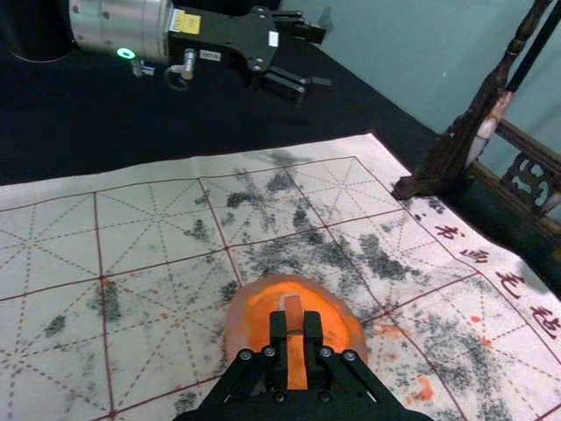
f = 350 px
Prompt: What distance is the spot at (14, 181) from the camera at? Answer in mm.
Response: Approx. 321 mm

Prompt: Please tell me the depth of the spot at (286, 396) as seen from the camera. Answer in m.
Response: Approx. 0.102 m

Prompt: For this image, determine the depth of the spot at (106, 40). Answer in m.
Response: Approx. 0.292 m

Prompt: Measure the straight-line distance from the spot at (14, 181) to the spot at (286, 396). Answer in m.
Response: Approx. 0.343 m

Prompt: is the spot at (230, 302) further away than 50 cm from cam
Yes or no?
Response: No

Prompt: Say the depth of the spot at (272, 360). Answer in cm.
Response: Approx. 13.2 cm

